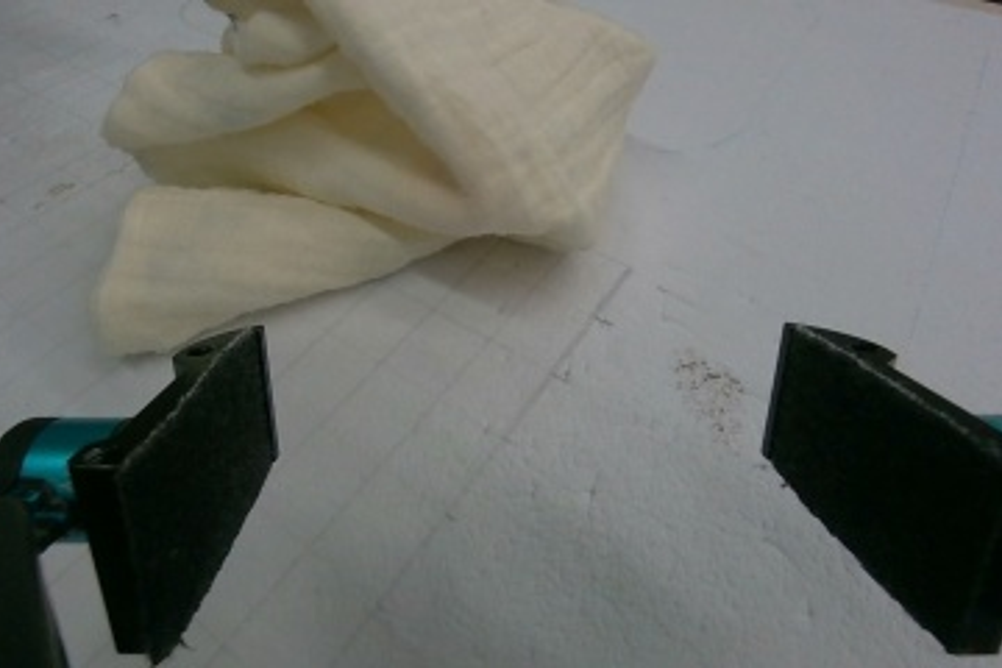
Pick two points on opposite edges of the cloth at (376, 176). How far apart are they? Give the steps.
True span ≈ 13.9 cm
Opposite edges: (151, 176), (610, 176)
Span in pixels = 610 − 151 = 459 px
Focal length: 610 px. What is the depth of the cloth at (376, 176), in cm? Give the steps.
Distance = focal length × true span ÷ span in pixels = 610 × 13.9 ÷ 459 = 18.5 cm
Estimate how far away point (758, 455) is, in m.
0.145
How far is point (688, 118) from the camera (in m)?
0.237
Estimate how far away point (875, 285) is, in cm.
18.0
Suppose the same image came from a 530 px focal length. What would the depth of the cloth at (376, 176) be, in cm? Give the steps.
Distance = focal length × true span ÷ span in pixels = 530 × 13.9 ÷ 459 = 16.1 cm
